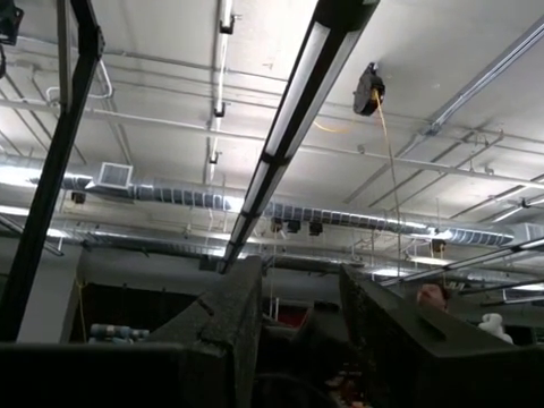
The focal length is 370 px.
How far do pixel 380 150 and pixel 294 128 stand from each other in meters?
1.66

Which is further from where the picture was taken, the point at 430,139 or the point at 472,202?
the point at 472,202

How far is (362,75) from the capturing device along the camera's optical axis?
2.49 metres

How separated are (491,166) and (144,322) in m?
4.11

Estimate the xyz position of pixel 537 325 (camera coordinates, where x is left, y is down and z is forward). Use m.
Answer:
(-3.740, 1.718, 5.228)

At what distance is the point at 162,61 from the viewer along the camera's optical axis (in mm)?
2530

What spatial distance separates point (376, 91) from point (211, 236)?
300.5 centimetres

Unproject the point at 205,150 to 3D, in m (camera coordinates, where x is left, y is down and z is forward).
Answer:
(0.640, -0.517, 3.496)

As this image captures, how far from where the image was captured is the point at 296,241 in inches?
192.46

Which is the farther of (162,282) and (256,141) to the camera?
(162,282)

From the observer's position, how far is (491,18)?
2063mm

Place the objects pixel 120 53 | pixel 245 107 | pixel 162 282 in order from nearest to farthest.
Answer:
1. pixel 120 53
2. pixel 245 107
3. pixel 162 282

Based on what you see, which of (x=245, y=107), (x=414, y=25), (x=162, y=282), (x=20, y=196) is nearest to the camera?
(x=414, y=25)

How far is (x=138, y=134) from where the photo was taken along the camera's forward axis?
3.33 m

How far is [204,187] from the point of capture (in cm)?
384.9

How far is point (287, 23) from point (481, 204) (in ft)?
10.18

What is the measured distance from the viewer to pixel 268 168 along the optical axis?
2.40m

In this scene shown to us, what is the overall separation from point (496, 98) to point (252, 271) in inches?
122.63

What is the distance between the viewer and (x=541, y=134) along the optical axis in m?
2.97

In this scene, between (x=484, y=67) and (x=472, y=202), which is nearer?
(x=484, y=67)

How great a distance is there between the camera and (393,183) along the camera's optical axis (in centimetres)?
368.7

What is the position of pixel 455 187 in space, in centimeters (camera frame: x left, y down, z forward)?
(-186.9, -16.8, 379.5)

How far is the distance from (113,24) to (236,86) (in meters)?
0.90
